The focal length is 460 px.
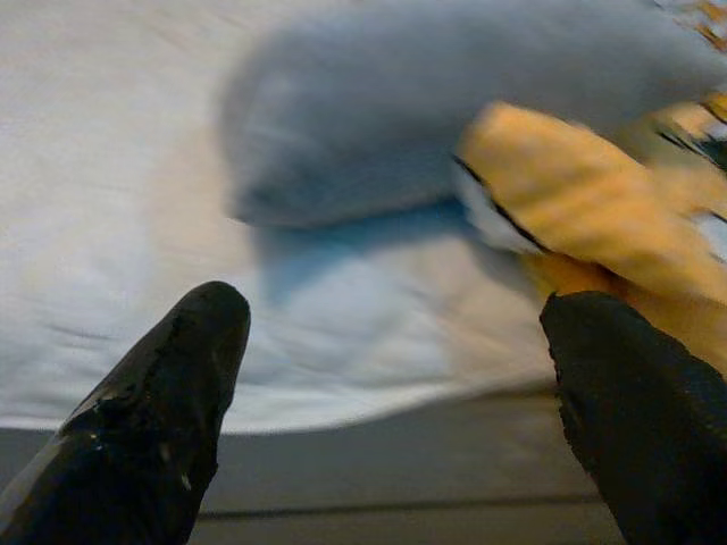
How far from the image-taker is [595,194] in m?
0.313

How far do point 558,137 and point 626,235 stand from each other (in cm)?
8.1

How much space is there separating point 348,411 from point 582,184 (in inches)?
9.23

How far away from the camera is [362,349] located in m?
0.360

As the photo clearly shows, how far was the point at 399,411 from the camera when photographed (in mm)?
388

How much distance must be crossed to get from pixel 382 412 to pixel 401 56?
0.856ft

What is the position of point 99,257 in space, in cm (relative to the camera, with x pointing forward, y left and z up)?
(38.7, 22.1, 1.0)

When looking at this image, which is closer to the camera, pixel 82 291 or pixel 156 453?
pixel 156 453

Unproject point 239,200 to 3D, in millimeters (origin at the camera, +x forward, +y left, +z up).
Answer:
(304, 82, 46)

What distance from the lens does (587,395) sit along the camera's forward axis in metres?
0.085

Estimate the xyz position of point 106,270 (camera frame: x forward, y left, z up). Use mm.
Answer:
(379, 211, -1)

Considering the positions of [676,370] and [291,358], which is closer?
[676,370]

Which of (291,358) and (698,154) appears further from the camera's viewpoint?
(698,154)

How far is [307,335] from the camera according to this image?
35.8cm

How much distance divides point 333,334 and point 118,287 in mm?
178

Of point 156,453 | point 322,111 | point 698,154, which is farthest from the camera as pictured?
point 698,154

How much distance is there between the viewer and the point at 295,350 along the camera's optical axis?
0.355 metres

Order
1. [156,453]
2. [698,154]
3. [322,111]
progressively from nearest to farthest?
[156,453]
[322,111]
[698,154]

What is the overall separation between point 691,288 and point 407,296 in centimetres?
19.3

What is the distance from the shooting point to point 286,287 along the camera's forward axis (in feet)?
1.221

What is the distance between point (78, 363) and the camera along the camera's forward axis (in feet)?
1.147

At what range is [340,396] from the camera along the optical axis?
0.353 metres
